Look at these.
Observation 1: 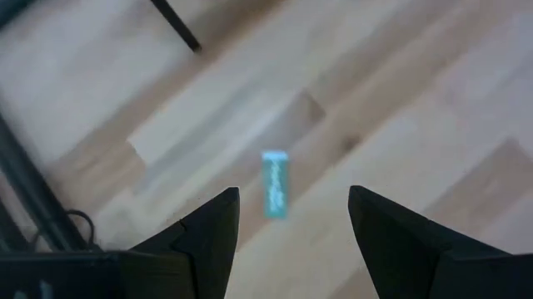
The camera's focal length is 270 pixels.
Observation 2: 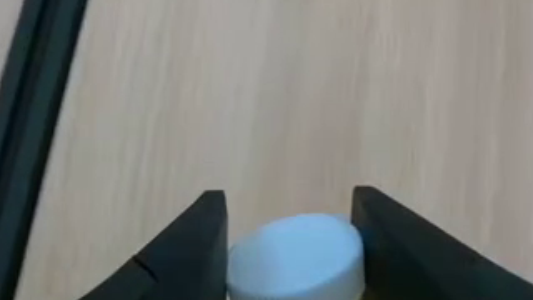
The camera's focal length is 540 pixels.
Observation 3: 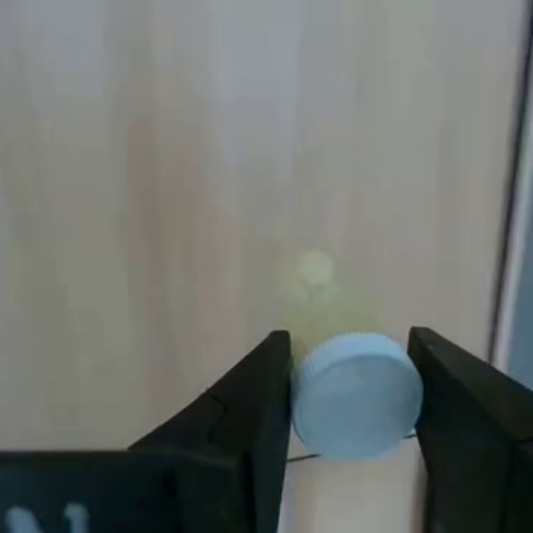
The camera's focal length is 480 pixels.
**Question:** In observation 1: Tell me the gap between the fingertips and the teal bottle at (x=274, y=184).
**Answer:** Roughly 0.165 metres

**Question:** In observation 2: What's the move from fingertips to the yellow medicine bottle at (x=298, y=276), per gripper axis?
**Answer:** 0.001 metres to the right / 0.000 metres down / 0.020 metres back

